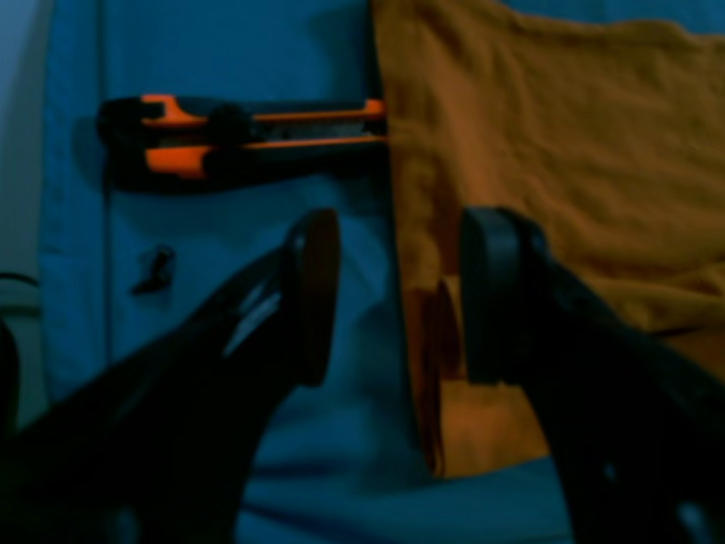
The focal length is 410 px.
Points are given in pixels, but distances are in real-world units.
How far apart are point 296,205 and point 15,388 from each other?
0.150 metres

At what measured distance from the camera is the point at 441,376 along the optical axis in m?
0.197

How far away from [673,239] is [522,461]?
5.95 inches

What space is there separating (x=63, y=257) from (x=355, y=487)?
17.0cm

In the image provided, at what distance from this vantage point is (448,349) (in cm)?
19.8

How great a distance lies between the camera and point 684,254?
212 mm

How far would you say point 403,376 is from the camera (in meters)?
0.209

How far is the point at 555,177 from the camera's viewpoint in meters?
0.221

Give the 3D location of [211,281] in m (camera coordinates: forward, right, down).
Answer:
(0.214, -0.074, 0.005)

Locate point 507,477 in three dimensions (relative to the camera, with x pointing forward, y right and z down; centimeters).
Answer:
(20.2, 7.5, 10.6)

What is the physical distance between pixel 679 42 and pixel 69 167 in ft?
1.129

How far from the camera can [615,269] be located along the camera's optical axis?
213 mm

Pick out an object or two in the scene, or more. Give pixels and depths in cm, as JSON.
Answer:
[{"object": "orange utility knife", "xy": [239, 136], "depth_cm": 20.5}]

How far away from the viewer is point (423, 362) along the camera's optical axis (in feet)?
0.677

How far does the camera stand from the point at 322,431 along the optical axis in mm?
205
